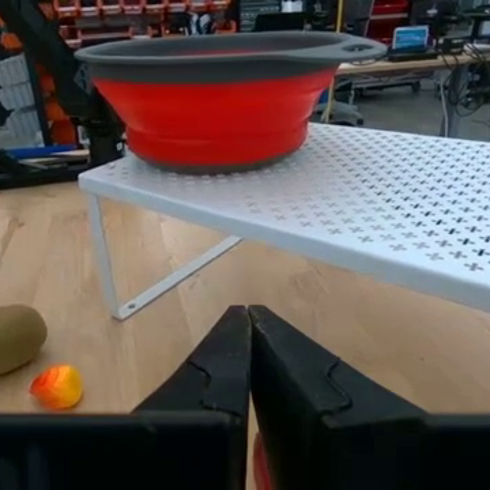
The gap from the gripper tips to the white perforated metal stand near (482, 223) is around 173 millimeters.
